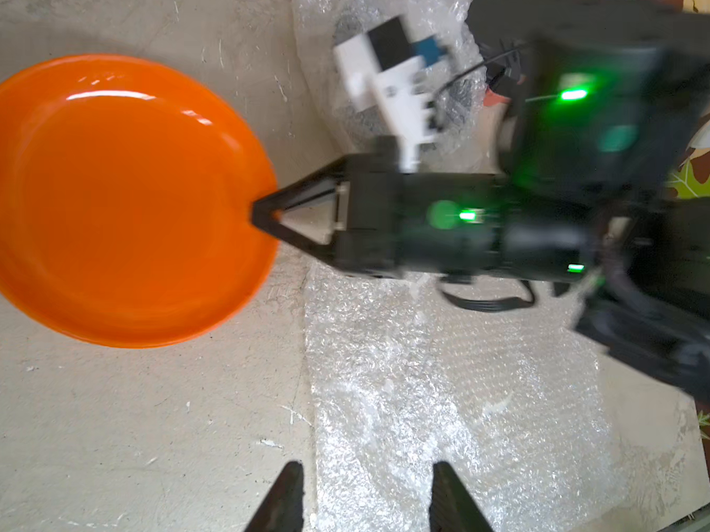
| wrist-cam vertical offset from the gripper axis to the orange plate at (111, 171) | 4.1 centimetres up |
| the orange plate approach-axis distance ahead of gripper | 19.1 centimetres |
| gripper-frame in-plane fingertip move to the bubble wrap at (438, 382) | 7.2 centimetres right, then 16.0 centimetres down |
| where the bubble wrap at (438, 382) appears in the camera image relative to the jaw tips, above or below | above |
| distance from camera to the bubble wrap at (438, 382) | 36.0 centimetres |
